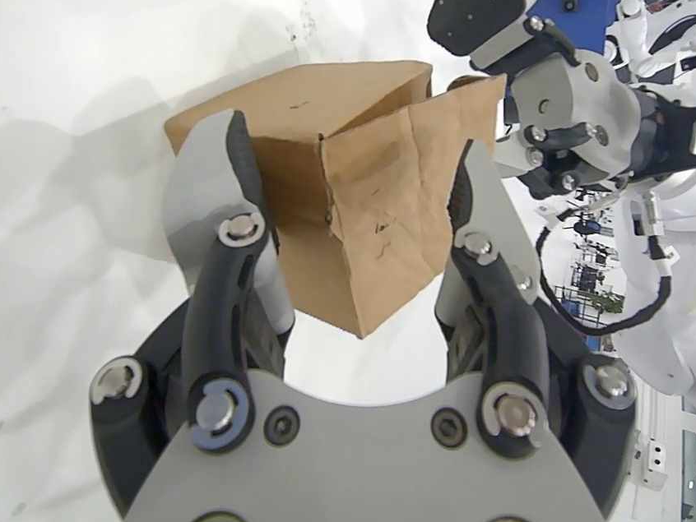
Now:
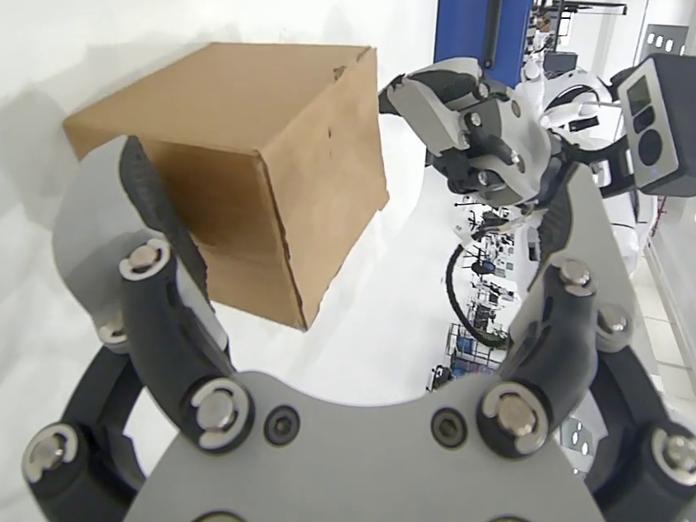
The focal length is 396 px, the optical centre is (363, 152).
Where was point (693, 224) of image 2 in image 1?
out of view
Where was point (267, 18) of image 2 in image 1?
out of view
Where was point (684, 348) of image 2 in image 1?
out of view
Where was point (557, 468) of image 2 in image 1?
on the gripper
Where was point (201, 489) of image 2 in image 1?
on the gripper
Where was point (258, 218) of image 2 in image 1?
moved
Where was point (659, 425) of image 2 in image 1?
on the gripper
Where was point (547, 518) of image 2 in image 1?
on the gripper
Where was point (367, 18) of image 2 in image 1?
out of view
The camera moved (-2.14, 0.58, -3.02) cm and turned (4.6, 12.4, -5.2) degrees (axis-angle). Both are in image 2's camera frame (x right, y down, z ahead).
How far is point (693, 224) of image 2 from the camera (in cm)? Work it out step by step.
In image 1: out of view, so can't triangulate
Depth by eye ≈ 641.0 cm
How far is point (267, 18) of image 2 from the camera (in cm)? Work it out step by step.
In image 1: out of view, so can't triangulate
Depth by eye ≈ 22.3 cm
